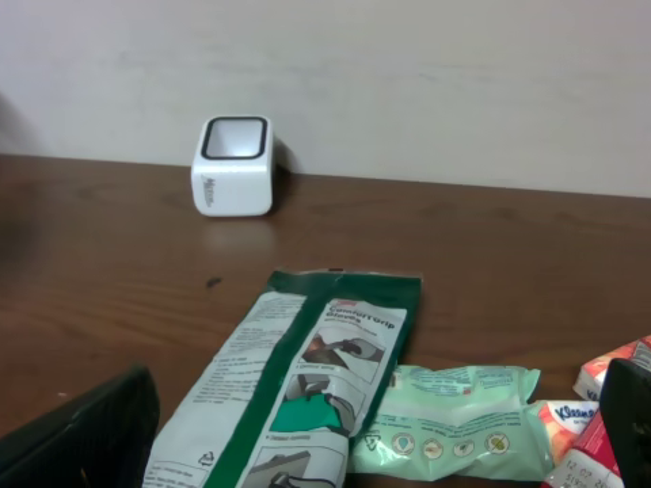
The forward offset of the white barcode scanner at pixel <232, 164> from the gripper's fingertips along the gripper's pointing direction is 40.8 cm.
The up/down move of the end effector in its own frame that lines it up with the pale green packet at pixel <455, 426> is 13.6 cm down.
Along the tool axis, the package at pixel <274, 408> sits beyond the tool tip by 12.1 cm.
